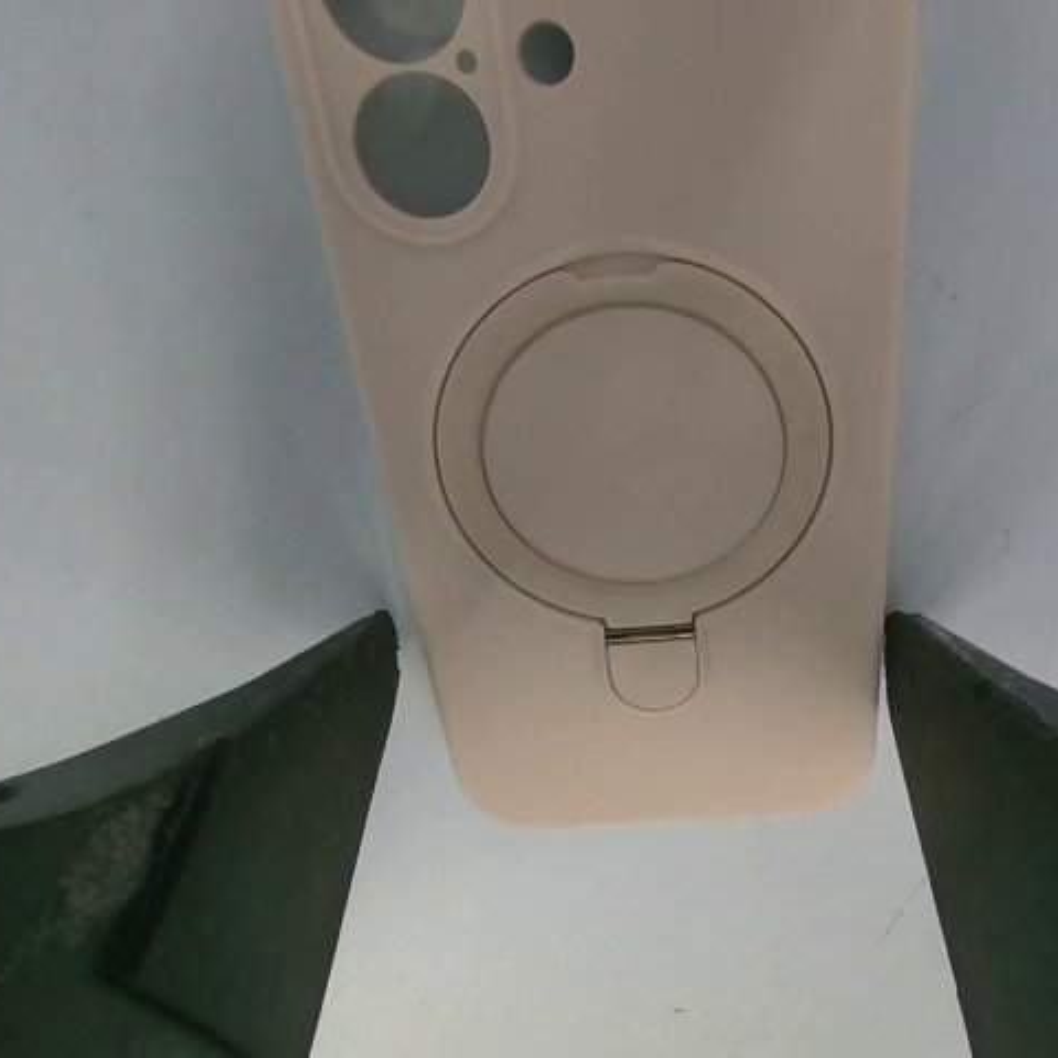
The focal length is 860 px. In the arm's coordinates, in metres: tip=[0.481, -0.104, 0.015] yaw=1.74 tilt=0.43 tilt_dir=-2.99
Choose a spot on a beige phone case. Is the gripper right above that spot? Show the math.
Beige phone case: at (611, 219)
Where the gripper would land: (636, 638)
Error right in the image ≈ -0.002 m
Error up in the image ≈ 0.069 m
Image right, in the arm's axes = (cos(yaw), sin(yaw)) = (cos(1.74), sin(1.74)) = (-0.168, 0.986)
Image up, in the arm's axes = (-sin(yaw), cos(yaw)) = (-0.986, -0.168)
Move = error right × image right + error up × image up = -0.002 × (-0.168, 0.986) + 0.069 × (-0.986, -0.168) = (-0.068, -0.014) m
Goal = tip + move = (0.481, -0.104) + (-0.068, -0.014) = (0.413, -0.118) m
Length of the move = √((-0.068)² + (-0.014)²) = 0.069 m
Lined up (within 0.02 m)? 0.069 ≥ 0.02, so no
